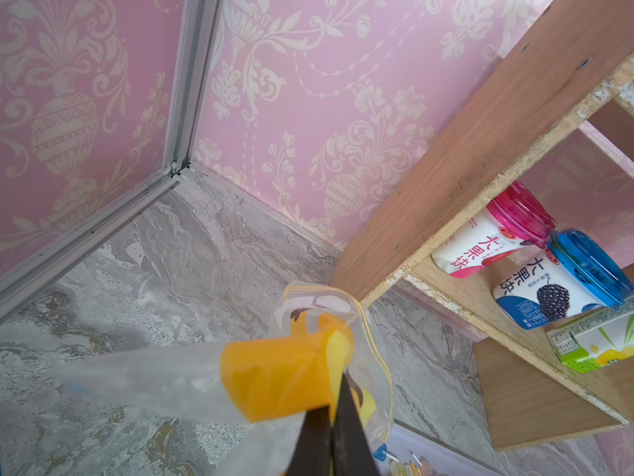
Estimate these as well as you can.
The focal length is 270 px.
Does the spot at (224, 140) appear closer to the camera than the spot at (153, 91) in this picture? No.
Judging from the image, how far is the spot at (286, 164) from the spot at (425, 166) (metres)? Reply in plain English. Best guess: 0.269 m.
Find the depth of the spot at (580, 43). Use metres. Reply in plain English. Close to 0.200 m.
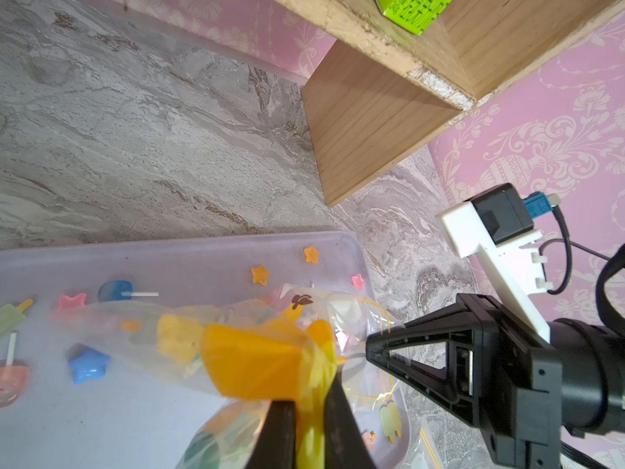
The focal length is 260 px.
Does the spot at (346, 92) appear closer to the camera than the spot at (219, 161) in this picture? No.
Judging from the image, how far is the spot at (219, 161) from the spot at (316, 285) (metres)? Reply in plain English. Best guess: 0.182 m.
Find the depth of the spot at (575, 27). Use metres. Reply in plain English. Close to 0.181 m.
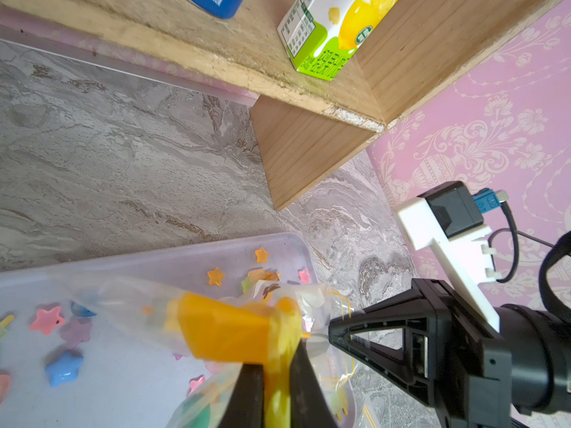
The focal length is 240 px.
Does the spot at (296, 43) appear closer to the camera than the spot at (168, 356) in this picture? Yes.
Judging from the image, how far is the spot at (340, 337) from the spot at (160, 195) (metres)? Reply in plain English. Best guess: 0.258 m.
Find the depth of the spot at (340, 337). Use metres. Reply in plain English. Close to 0.203 m.
